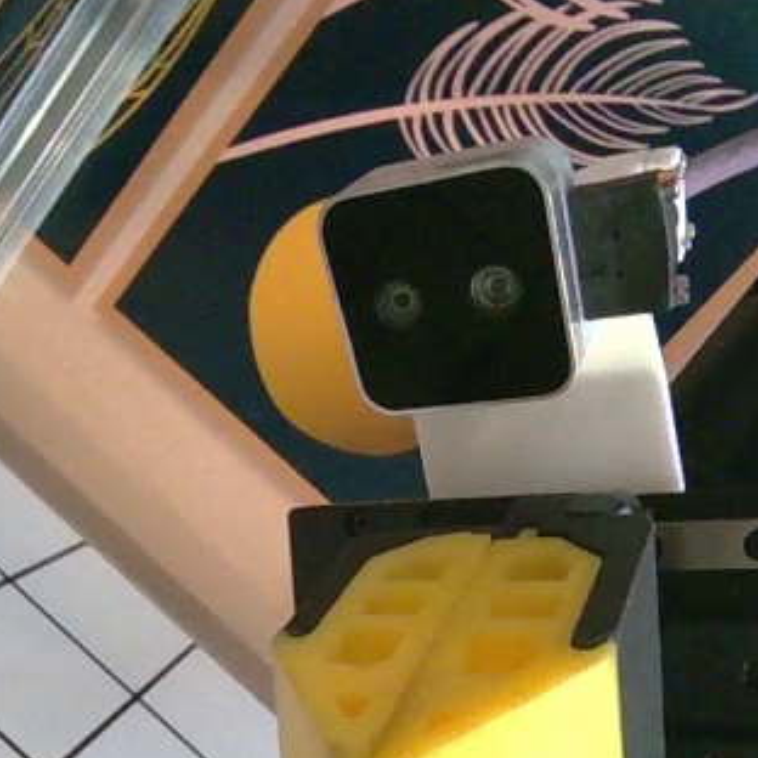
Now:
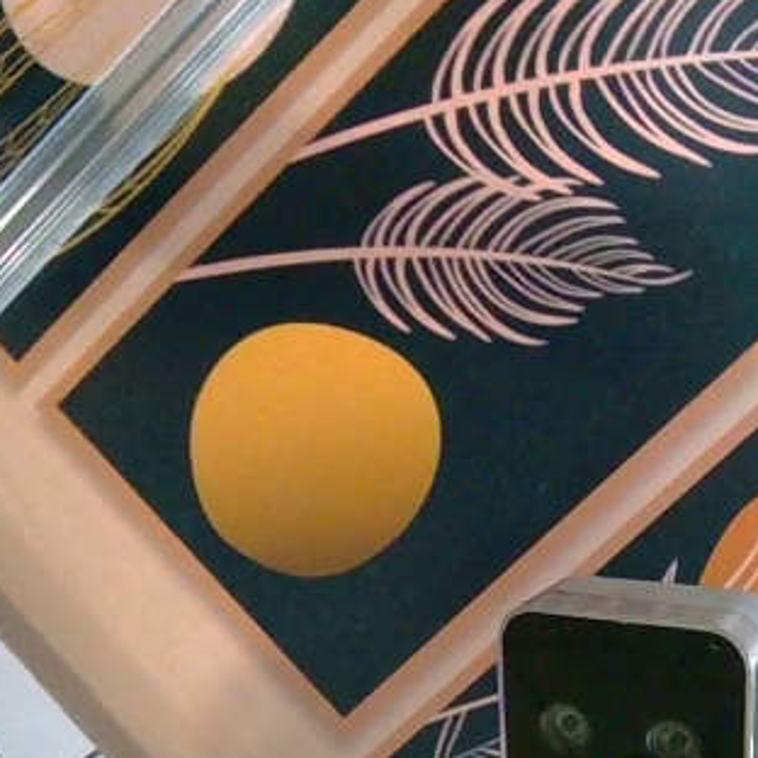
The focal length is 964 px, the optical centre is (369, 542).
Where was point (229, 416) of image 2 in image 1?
[287, 299]
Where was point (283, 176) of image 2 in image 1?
[317, 33]
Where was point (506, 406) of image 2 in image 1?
hidden
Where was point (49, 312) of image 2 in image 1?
[94, 209]
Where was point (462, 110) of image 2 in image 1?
out of view
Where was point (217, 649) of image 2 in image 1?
hidden
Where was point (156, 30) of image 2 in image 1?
out of view
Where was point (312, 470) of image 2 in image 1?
hidden
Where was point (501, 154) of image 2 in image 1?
out of view
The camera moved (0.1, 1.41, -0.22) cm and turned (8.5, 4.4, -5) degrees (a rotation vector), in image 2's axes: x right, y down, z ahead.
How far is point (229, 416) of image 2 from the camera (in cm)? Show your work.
Match in image 1: (287, 299)
Lens distortion: small
With the camera's turn undone = (287, 299) rotated by (-8.5, -4.4, 5) degrees = (230, 436)
Parallax in y = 436 - 416 = 20 px
Pixels from centre = 436 - 542 = -106 px
Depth = (focal length * move down - pixels from centre * move ahead) / parallax = (964 * 1.41 - (-106) * (-0.22)) / 20 = (1359.24 - 23.32) / 20 = 1335.92 / 20 = 66.8 cm
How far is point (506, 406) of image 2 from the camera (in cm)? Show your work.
Match in image 1: hidden, so can't triangulate
Depth ~ 65.5 cm
